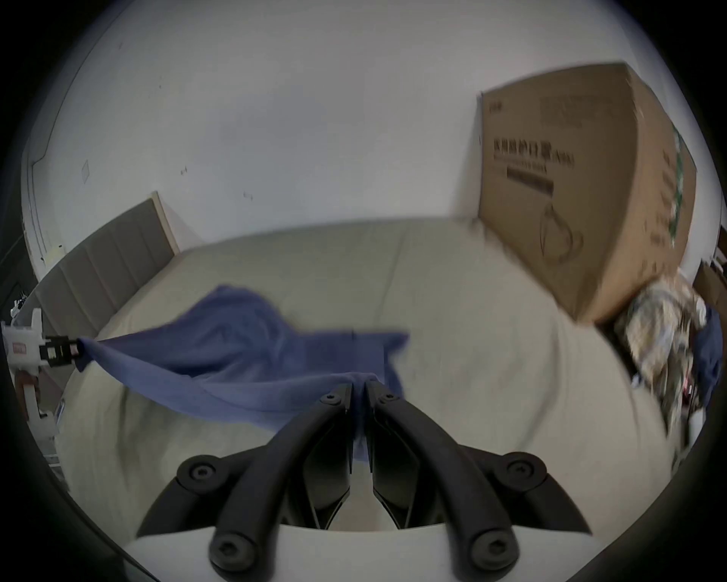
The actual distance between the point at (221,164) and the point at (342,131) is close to 21.6in.
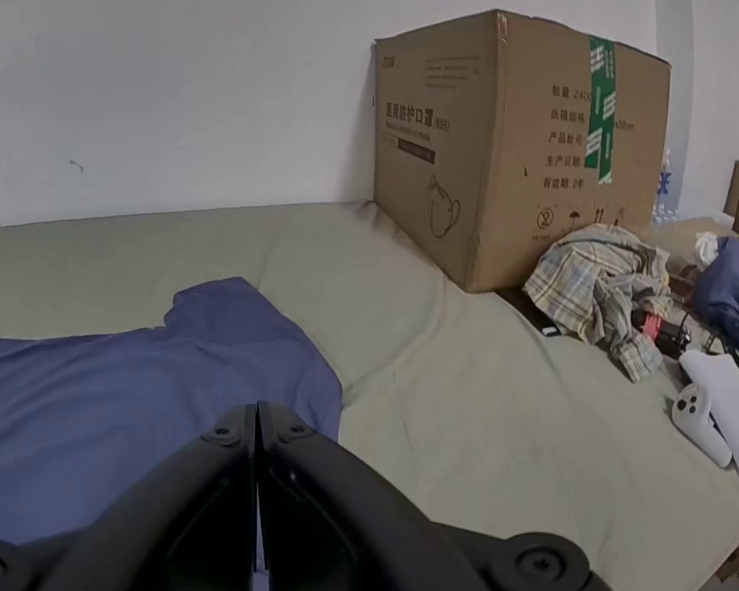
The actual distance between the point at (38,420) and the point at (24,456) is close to 2.5in.
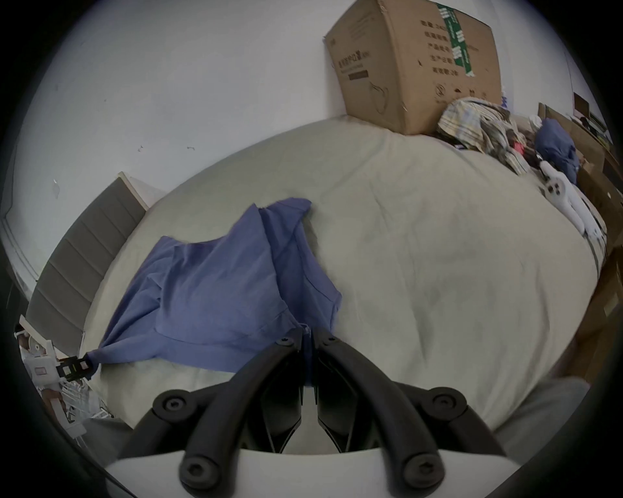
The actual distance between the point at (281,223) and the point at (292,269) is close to 3.1in.
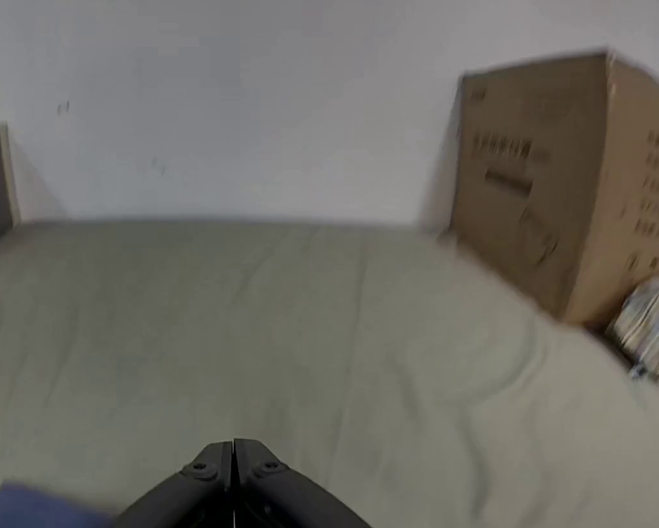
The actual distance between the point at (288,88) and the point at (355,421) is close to 36.5in.
